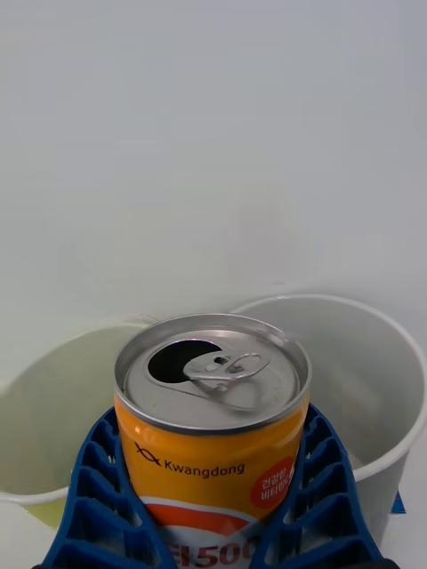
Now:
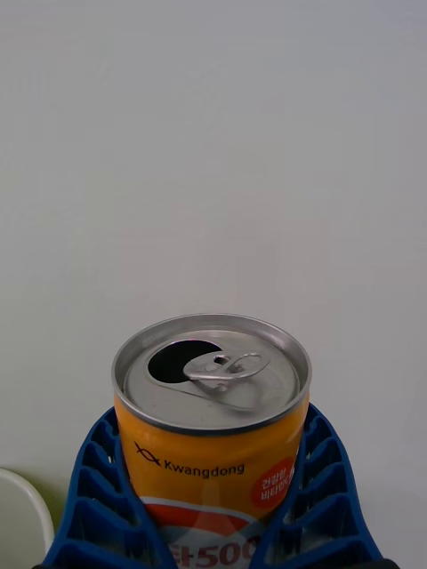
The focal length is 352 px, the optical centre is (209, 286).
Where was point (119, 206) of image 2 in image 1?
[181, 119]
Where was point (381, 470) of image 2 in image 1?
[382, 273]
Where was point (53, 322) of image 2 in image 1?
[151, 208]
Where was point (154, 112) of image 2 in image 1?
[193, 52]
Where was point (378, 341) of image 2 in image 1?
[361, 175]
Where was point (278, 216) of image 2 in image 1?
[281, 102]
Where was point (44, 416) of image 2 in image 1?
[152, 279]
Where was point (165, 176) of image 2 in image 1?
[207, 92]
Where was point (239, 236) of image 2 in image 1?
[258, 121]
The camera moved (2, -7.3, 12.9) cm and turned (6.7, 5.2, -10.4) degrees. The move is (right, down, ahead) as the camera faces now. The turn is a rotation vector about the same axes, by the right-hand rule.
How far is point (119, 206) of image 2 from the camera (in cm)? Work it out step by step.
Match in image 1: (181, 119)
Lens distortion: small
With the camera's turn undone = (181, 119) rotated by (-6.7, -5.2, 10.4) degrees = (177, 161)
Disparity in x = 177 − 119 = 58 px
Pixels from centre = 177 − 209 = -32 px
Depth = (focal length × move right − pixels from centre × move ahead) / disparity = (352 × 2 − (-32) × 12.9) / 58 = (704 − (-412.8)) / 58 = 1116.8 / 58 = 19.3 cm
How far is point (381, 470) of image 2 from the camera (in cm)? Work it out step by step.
Match in image 1: (382, 273)
Lens distortion: small
With the camera's turn undone = (382, 273) rotated by (-6.7, -5.2, 10.4) degrees = (341, 341)
Disparity in y = 341 − 470 = -129 px
Pixels from centre = 341 − 286 = 55 px
Depth = (focal length × move down − pixels from centre × move ahead) / disparity = (352 × (-7.3) − 55 × 12.9) / (-129) = (-2569.6 − 709.5) / (-129) = -3279.1 / (-129) = 25.4 cm
